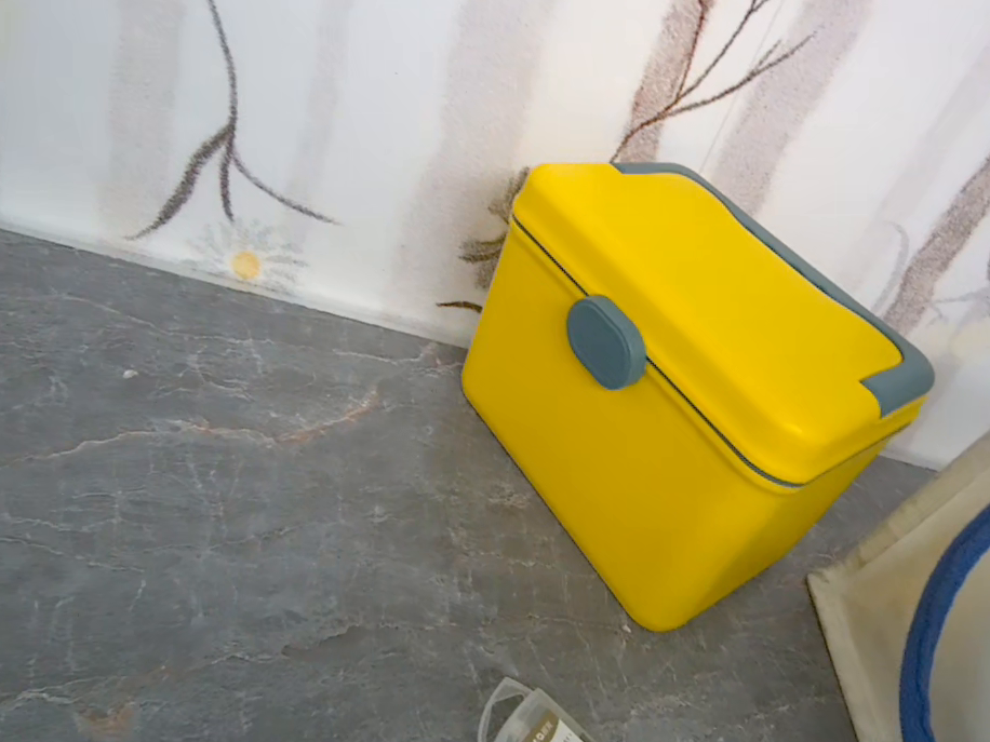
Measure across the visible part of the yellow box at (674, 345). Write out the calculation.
True size ≈ 18.7 cm
Endpoints: (538, 489), (774, 240)
Apparent size = √((774 − 538)² + (489 − 240)²) = 343 px
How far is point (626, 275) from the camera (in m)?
0.344
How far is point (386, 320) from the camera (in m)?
0.509
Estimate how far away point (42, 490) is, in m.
0.326
